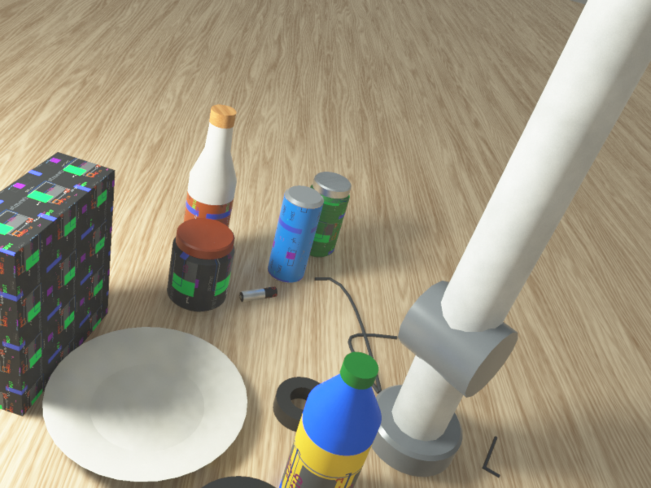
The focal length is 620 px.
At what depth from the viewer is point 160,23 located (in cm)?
166.3

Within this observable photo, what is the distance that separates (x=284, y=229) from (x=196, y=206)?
120mm

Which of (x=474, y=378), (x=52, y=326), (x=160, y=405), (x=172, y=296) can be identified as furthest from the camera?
(x=172, y=296)

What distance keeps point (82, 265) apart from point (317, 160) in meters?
0.653

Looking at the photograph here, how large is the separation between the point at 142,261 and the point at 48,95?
527 millimetres

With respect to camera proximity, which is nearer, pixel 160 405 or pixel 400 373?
pixel 160 405

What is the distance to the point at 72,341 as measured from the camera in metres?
0.670

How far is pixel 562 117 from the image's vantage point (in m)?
0.478

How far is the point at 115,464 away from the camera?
0.577 m

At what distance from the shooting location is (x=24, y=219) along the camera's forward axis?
0.541 m

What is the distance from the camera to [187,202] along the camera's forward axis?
803 mm

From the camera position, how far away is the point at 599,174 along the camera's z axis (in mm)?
1514

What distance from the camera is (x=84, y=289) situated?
0.659 meters

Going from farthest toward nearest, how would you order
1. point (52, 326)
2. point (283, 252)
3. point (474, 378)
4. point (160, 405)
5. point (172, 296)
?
1. point (283, 252)
2. point (172, 296)
3. point (160, 405)
4. point (52, 326)
5. point (474, 378)

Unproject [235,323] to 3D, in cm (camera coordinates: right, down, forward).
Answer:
(-11.4, 10.0, 78.9)

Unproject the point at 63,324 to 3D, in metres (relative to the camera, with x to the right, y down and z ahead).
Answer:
(-0.267, 0.082, 0.636)

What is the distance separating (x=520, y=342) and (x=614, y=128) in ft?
3.992

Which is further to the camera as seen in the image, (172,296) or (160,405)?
(172,296)

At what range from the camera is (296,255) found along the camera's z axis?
84.8cm

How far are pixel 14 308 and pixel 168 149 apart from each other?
2.048 ft

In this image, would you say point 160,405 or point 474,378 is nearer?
point 474,378

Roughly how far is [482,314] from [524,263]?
6.1 centimetres

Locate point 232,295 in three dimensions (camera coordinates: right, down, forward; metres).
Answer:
(-0.124, 0.069, 0.831)
